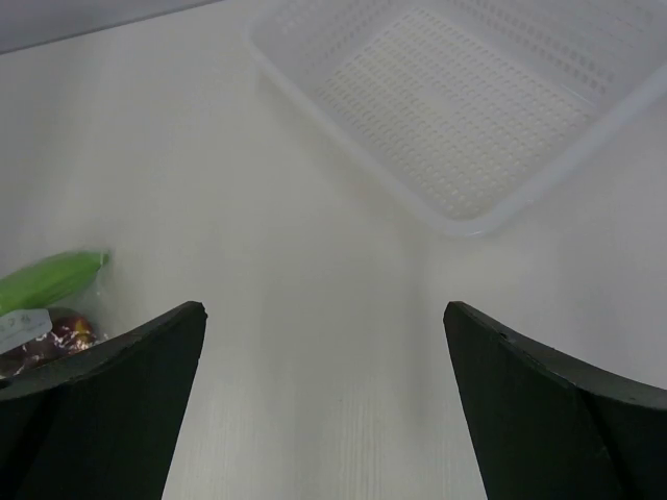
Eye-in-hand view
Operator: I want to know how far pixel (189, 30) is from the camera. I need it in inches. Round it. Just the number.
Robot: 24
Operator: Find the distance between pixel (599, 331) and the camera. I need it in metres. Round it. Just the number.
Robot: 0.34
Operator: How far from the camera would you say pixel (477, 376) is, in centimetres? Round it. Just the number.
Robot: 12
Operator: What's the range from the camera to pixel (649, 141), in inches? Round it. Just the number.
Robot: 15
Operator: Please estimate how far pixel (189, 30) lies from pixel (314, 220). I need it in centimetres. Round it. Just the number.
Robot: 40
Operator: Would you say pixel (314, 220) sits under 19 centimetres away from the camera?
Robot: no
